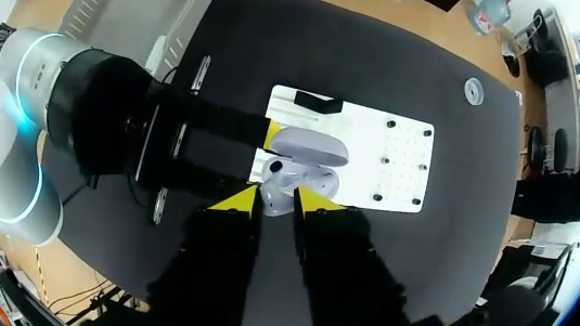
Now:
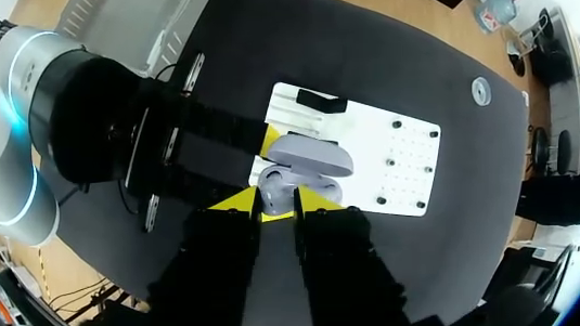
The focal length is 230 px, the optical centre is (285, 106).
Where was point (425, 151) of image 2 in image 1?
[419, 149]
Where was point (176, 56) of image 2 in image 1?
[177, 60]
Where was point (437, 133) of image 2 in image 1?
[430, 132]
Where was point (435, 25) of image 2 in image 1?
[429, 28]
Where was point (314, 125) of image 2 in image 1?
[311, 125]
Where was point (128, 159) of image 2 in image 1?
[139, 154]
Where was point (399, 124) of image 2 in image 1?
[393, 123]
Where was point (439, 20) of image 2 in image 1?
[433, 23]
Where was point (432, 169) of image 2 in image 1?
[426, 167]
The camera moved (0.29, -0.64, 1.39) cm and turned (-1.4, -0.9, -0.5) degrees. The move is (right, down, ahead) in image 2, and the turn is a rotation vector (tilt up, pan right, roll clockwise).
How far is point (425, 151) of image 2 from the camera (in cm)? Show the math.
In image 1: (419, 149)
Lens distortion: too large to triangulate
Estimated depth ≈ 32.9 cm
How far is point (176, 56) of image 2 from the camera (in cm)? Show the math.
In image 1: (177, 60)
Lens distortion: too large to triangulate
Estimated depth ≈ 33.8 cm
